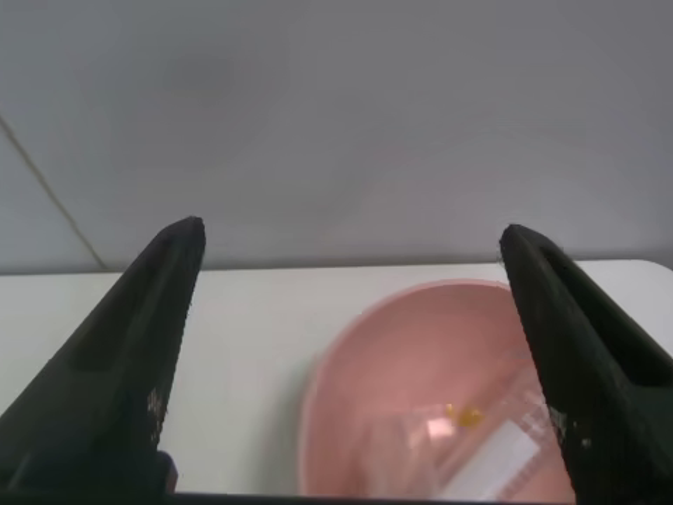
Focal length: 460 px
sensor-to-point at (66,296) distance (inches):
11
farther object (the bowl located at (387,366) | the point at (418,51)):
bowl located at (387,366)
the bowl located at (387,366) ↔ the point at (418,51) distance (inches):
6
the point at (661,338) camera distance (inches):
11
the point at (383,153) distance from viewpoint (inches):
9
estimated depth of the point at (513,357) (inches):
9
